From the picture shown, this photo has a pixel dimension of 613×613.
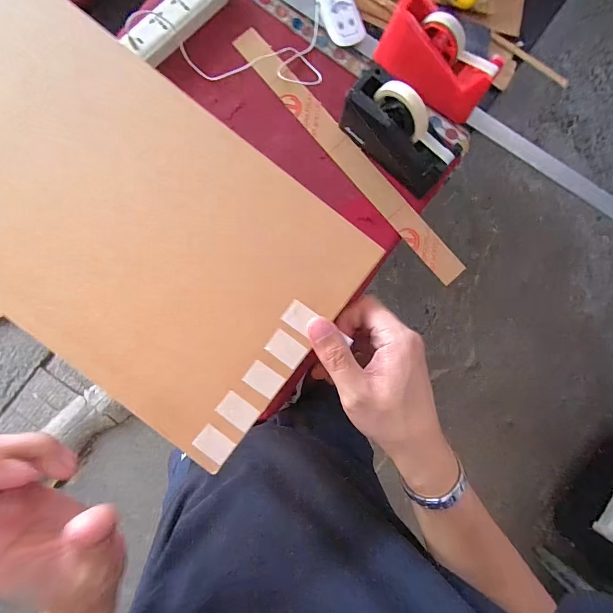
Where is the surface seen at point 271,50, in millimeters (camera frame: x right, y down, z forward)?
(-64, -462, 625)

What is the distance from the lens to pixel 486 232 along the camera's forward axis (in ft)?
4.622

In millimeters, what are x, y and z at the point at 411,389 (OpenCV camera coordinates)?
(74, 58, 244)

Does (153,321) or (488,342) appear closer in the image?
(153,321)

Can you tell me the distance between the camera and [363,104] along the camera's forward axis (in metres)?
0.549

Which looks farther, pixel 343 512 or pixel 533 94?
pixel 533 94

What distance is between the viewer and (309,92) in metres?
0.624

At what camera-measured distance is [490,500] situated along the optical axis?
153.4cm

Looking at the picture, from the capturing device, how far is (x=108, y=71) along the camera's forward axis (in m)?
0.255

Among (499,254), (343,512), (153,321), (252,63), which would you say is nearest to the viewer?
(153,321)

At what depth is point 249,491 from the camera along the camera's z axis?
394mm

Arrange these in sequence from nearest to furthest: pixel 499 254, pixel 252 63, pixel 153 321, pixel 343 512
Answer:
1. pixel 153 321
2. pixel 343 512
3. pixel 252 63
4. pixel 499 254

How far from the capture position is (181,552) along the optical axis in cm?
34.2

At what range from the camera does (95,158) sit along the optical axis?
258 millimetres

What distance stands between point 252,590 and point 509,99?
2035 millimetres

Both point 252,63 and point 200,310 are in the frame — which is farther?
point 252,63

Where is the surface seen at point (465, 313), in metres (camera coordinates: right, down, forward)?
(0.654, 0.031, 1.425)

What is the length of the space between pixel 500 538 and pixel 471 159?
1.435 metres

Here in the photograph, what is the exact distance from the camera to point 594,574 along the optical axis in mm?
1225

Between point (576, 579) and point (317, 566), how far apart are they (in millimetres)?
1623

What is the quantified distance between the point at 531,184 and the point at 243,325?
5.156 feet

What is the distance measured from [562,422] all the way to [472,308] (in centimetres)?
61.7

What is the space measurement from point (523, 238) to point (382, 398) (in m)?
1.497
